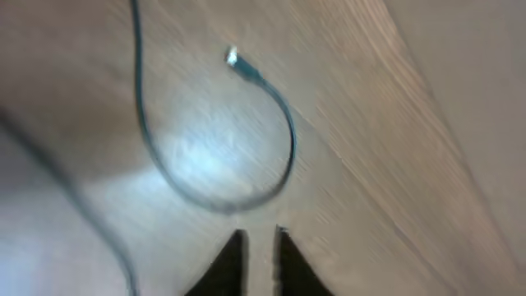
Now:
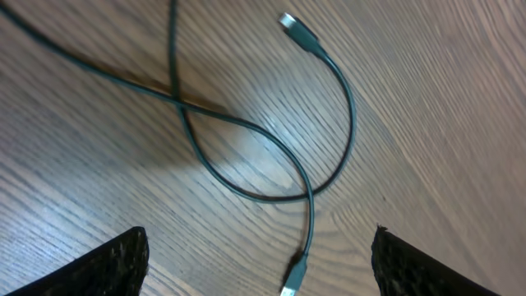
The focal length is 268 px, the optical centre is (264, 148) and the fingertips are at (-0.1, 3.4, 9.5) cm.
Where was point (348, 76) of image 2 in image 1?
[285, 98]
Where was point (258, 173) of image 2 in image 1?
[223, 186]
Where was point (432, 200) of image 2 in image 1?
[363, 188]
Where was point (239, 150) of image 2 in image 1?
[204, 167]
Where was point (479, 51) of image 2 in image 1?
[377, 70]
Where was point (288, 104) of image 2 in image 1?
[242, 127]
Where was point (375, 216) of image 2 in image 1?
[321, 208]
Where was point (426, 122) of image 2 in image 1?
[349, 127]
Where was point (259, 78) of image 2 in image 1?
[215, 108]
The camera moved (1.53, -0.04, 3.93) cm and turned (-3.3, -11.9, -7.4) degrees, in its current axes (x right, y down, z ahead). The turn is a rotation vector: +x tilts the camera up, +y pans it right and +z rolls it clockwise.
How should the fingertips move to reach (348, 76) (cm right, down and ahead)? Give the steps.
Match in image 1: (285, 98)
Lens distortion: small, but the shift is too small to rely on once the turn is undone
Estimated depth ~ 21.0 cm
Right of the camera = (x - centre x) * depth / focal length = (348 - 264) * 21.0 / 268 = 6.6 cm
Down from the camera = (y - centre y) * depth / focal length = (76 - 148) * 21.0 / 268 = -5.6 cm
Offset = (right, down, depth) - fingertips = (6.6, -5.6, 21.0) - (-0.1, 3.4, 9.5) = (6.7, -9.0, 11.5) cm
Would the fingertips close on that exact spot? no
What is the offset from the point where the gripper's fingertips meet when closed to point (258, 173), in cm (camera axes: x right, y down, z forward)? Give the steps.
Match in image 1: (223, 186)
Lens distortion: small
Corrected for the turn = (223, 186) rotated by (3.3, 11.9, 7.4) degrees = (275, 168)
Shift in x = 275 - 258 = 17 px
Pixels from centre = 275 - 264 = 11 px
Depth = (focal length * move right - pixels from centre * move ahead) / shift = (268 * 1.53 - 11 * 3.93) / 17 = (410.04 - 43.23) / 17 = 366.81 / 17 = 21.6 cm
Right of the camera = (x - centre x) * depth / focal length = (258 - 264) * 21.6 / 268 = -0.5 cm
Down from the camera = (y - centre y) * depth / focal length = (173 - 148) * 21.6 / 268 = 2.0 cm
Offset = (right, down, depth) - fingertips = (-0.5, 2.0, 21.6) - (-0.1, 3.4, 9.5) = (-0.4, -1.4, 12.1) cm
Would the fingertips close on that exact spot? no
